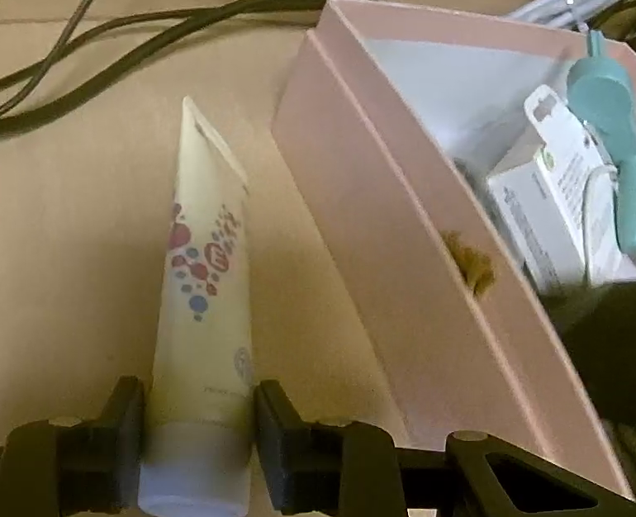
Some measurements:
> please estimate depth for the point at <203, 367>
[cm] Round it. Answer in JSON.
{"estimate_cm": 13}
> please estimate depth for the point at <15, 471>
[cm] Round it. Answer in JSON.
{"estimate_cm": 7}
> please estimate depth for the point at <46, 189>
[cm] Round it. Answer in JSON.
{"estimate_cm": 20}
> please estimate depth for the point at <385, 438>
[cm] Round it. Answer in JSON.
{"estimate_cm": 10}
> please estimate depth for the point at <581, 154>
[cm] Round it. Answer in JSON.
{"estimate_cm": 23}
> please estimate depth for the point at <40, 200>
[cm] Round it. Answer in JSON.
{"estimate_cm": 19}
